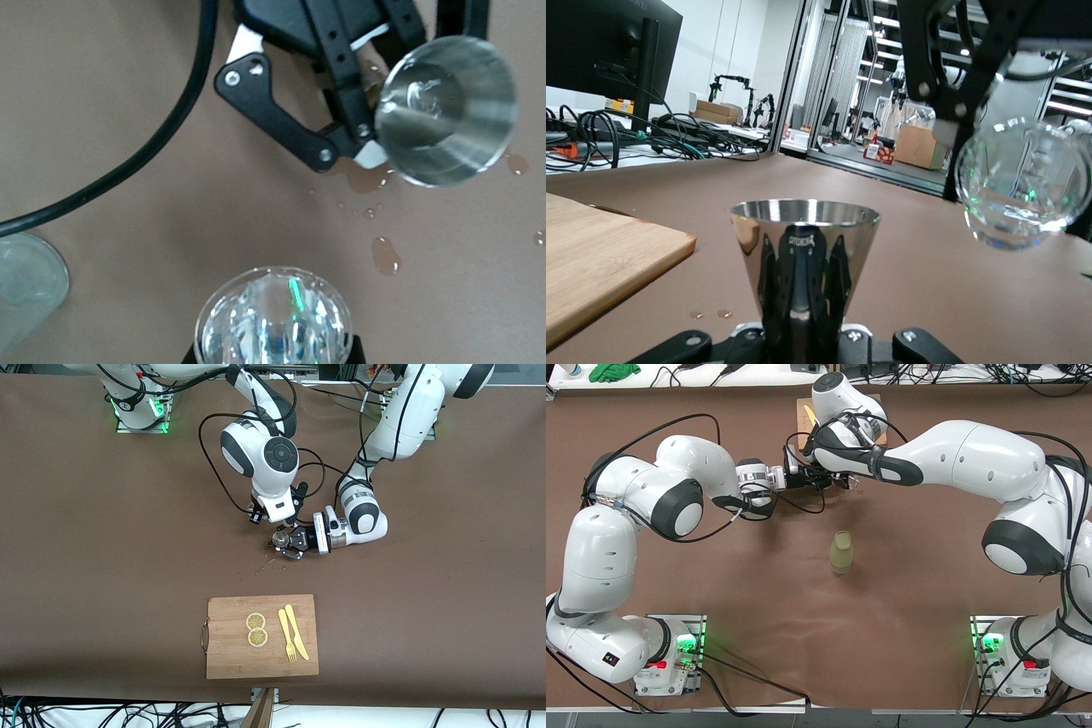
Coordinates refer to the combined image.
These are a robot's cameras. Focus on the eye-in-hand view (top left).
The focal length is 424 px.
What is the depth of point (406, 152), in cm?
16.5
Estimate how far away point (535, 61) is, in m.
0.259
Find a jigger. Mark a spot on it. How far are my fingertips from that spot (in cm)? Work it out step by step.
Where the fingertips would meet: at (280, 357), depth: about 16.4 cm
Jigger: at (448, 109), depth: about 16.4 cm
Forward = object depth - fingertip depth = 16.4 - 16.4 = 0.0 cm
Right of the fingertips: about 6.5 cm
Down from the fingertips: about -9.6 cm
Total distance = sqrt(forward^2 + right^2 + down^2) = sqrt(0.0^2 + 6.5^2 + (-9.6)^2) = 11.6 cm
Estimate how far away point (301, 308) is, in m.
0.150
